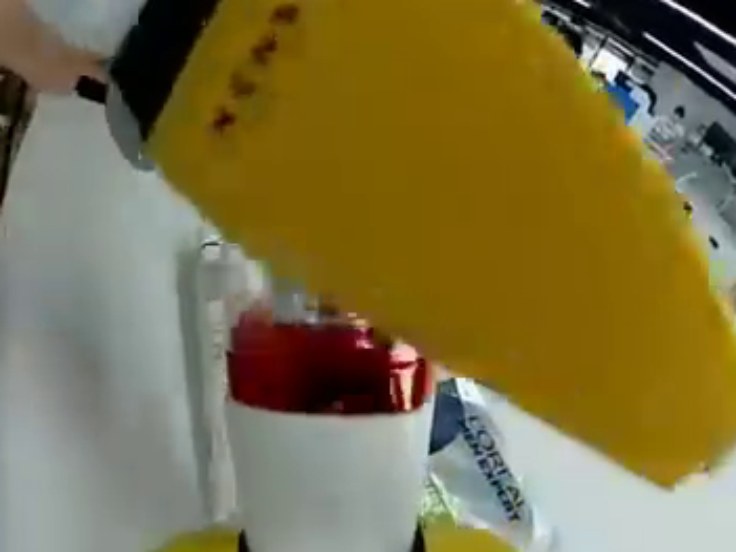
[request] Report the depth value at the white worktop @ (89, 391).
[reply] 6.5 in.
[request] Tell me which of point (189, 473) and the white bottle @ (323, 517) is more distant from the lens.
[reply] Point (189, 473).
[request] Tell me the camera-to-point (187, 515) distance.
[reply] 5.7 in.
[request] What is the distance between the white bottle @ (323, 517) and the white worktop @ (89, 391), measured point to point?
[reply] 5.9 in.
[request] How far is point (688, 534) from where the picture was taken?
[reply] 8.9 in.
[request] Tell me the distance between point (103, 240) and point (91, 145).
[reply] 5.2 in.
